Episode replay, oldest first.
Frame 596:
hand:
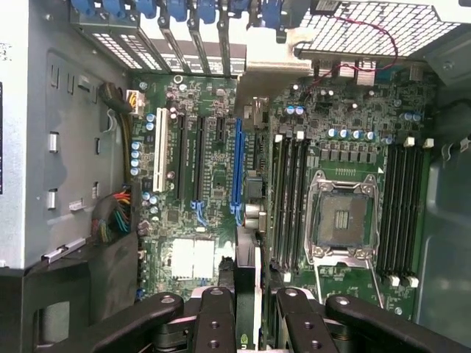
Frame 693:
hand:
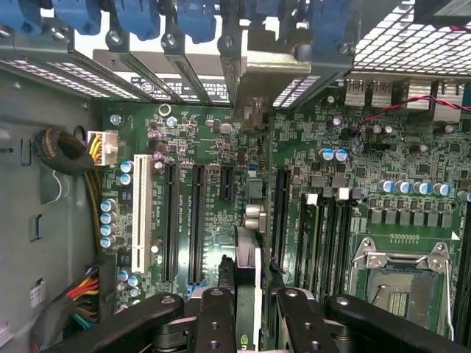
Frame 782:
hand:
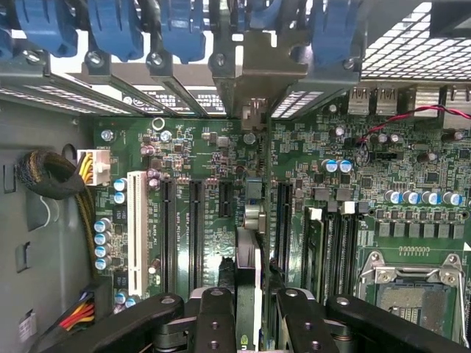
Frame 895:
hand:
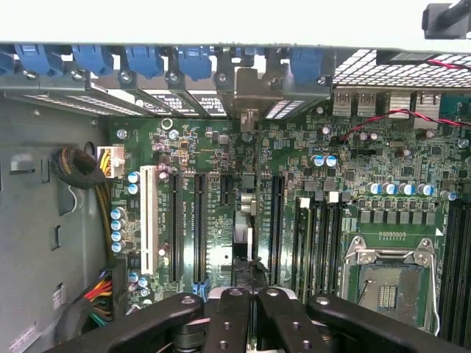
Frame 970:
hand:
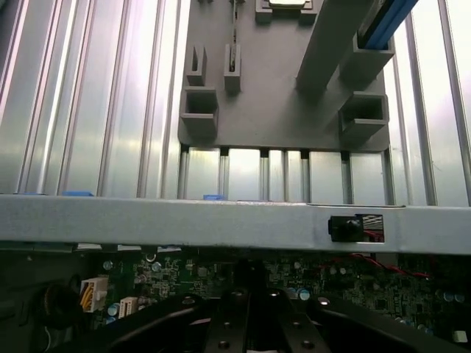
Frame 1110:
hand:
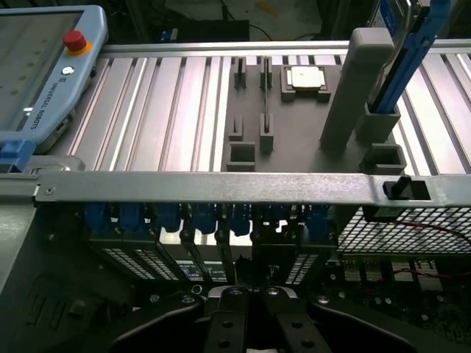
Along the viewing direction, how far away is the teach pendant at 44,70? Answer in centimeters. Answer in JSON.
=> {"answer_cm": 40.6}
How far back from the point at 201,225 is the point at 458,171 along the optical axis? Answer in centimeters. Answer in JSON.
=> {"answer_cm": 17.2}
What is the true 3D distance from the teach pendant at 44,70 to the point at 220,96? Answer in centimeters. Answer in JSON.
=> {"answer_cm": 25.3}
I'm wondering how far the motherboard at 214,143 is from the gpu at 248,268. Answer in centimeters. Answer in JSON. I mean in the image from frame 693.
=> {"answer_cm": 10.9}
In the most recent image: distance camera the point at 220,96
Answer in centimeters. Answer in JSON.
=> {"answer_cm": 40.8}
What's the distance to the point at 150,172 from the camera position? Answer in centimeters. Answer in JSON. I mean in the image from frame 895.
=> {"answer_cm": 22.1}
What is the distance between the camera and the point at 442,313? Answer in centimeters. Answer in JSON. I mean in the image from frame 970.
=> {"answer_cm": 23.1}
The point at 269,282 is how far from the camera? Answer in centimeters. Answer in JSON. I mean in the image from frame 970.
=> {"answer_cm": 23.8}
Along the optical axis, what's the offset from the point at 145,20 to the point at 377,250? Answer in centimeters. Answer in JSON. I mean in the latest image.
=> {"answer_cm": -119.6}
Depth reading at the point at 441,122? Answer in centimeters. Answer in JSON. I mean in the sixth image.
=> {"answer_cm": 37.0}
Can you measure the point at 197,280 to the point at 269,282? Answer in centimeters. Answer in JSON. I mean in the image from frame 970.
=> {"answer_cm": 6.0}
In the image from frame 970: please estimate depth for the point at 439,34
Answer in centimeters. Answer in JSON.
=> {"answer_cm": 31.6}
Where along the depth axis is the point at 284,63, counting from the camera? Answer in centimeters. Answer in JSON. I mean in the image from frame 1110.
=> {"answer_cm": 44.5}
